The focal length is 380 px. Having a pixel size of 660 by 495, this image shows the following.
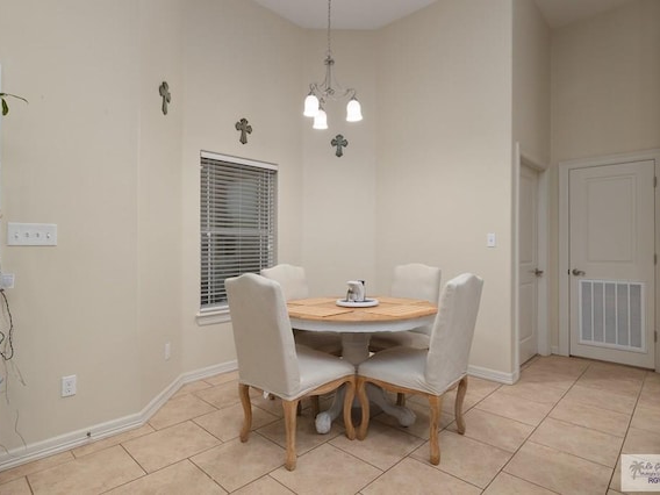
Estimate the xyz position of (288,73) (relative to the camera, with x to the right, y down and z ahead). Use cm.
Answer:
(-44, -185, 409)

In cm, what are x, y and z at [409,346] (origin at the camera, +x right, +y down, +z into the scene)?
(58, 72, 277)

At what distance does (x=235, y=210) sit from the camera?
3722 mm

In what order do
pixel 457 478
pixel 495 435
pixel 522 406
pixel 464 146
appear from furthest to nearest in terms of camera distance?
pixel 464 146
pixel 522 406
pixel 495 435
pixel 457 478

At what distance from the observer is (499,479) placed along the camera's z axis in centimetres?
187

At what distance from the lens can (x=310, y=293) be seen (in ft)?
13.9

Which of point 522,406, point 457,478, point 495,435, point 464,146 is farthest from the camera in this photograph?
point 464,146

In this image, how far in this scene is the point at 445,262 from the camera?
3647 mm

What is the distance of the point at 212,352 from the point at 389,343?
1629 mm

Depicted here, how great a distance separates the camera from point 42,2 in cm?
208

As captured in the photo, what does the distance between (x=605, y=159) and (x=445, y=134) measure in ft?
5.40

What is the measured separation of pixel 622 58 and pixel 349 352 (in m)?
3.89

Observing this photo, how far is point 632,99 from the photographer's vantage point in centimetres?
363

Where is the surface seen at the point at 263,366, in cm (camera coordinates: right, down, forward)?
(-36, 64, 206)

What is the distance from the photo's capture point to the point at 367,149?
4.25m

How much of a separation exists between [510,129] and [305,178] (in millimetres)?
2086

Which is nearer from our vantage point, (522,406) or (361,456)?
(361,456)

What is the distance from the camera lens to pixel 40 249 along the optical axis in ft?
6.86

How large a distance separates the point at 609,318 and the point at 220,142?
4.14m

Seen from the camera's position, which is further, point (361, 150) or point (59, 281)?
point (361, 150)

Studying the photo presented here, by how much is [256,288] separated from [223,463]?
95 centimetres

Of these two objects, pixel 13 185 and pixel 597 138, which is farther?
pixel 597 138

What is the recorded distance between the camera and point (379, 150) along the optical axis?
4.21m
